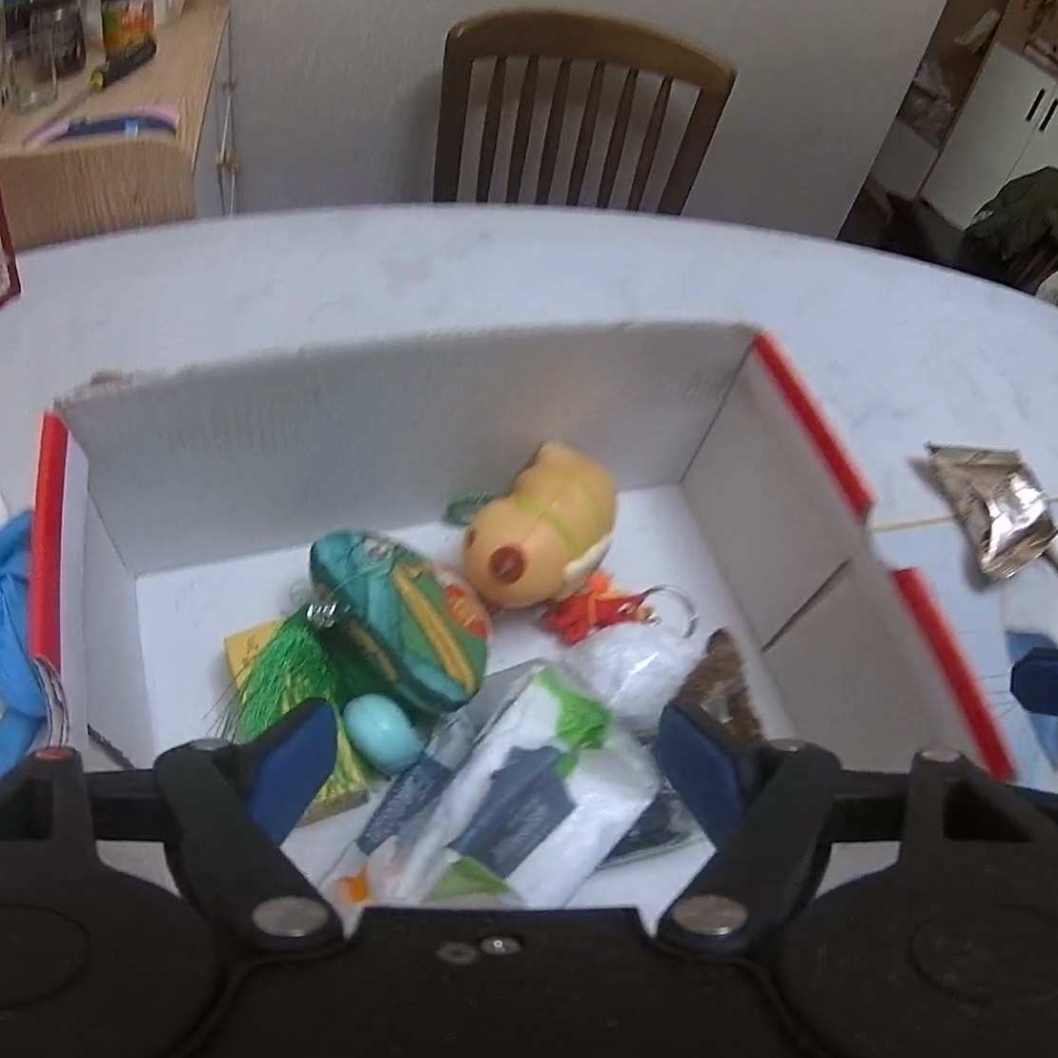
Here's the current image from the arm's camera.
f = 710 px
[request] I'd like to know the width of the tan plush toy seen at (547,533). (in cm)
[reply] 4.6cm
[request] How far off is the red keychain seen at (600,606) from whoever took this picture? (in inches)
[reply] 12.2in
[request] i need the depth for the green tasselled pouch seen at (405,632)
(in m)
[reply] 0.245m
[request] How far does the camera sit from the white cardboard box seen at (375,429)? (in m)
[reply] 0.272m
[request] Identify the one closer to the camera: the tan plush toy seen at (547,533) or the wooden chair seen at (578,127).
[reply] the tan plush toy
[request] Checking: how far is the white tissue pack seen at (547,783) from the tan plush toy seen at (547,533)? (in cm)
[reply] 9.5cm
